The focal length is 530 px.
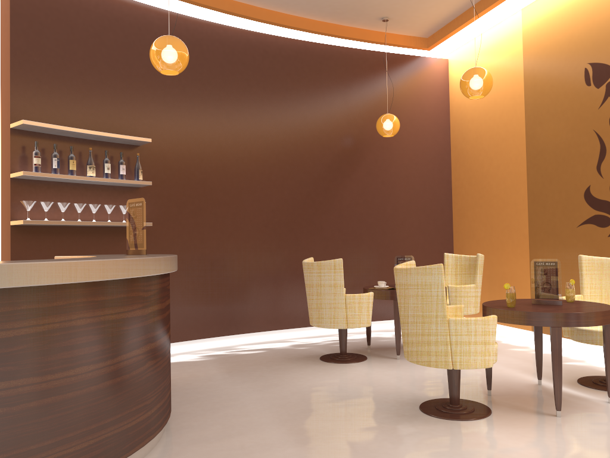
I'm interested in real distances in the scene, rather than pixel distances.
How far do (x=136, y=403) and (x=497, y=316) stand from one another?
2217 mm

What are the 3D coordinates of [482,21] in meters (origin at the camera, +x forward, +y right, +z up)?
(6.57, 2.20, 2.57)

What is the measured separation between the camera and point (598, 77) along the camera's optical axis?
5214 millimetres

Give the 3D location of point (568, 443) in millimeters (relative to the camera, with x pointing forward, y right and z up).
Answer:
(2982, 1485, -1212)

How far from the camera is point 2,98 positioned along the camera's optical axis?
4828mm

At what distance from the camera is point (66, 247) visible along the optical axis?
5066 millimetres

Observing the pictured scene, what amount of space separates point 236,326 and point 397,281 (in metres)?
3.13

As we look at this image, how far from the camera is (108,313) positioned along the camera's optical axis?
259 centimetres

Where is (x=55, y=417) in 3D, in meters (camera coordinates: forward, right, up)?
(2.32, -1.10, -0.83)

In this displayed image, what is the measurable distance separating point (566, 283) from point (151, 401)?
3083 millimetres

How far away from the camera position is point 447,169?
760 cm

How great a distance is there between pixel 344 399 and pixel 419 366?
1258 millimetres

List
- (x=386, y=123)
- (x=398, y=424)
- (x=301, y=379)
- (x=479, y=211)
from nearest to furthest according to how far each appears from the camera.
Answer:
(x=398, y=424), (x=301, y=379), (x=386, y=123), (x=479, y=211)

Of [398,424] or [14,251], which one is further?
[14,251]

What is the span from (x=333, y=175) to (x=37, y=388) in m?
5.14

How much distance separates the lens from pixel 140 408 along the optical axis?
9.21ft

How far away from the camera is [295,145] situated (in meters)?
6.75

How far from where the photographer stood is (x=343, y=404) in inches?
149

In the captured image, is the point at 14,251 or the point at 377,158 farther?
the point at 377,158

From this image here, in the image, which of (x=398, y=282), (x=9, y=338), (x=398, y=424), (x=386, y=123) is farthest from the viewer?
(x=386, y=123)

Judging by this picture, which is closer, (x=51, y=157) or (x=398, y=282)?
(x=398, y=282)

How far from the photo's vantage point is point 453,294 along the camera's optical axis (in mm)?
5762

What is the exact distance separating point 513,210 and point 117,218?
180 inches
